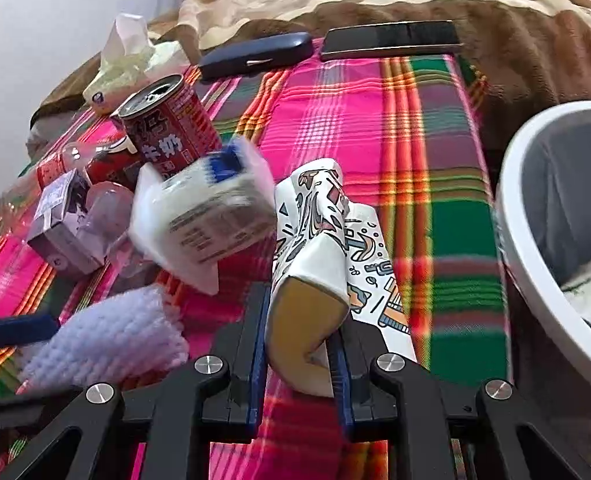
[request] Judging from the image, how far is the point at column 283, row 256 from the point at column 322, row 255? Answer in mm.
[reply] About 16 millimeters.
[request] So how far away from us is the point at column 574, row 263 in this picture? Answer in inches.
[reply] About 10.3 inches.
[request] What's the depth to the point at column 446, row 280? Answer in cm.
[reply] About 15.8 centimeters.
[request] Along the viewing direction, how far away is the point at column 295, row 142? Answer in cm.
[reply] About 26.1 centimeters.
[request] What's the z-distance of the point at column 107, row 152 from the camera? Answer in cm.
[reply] About 23.5 centimeters.
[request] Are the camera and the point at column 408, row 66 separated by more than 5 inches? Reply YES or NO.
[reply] YES.
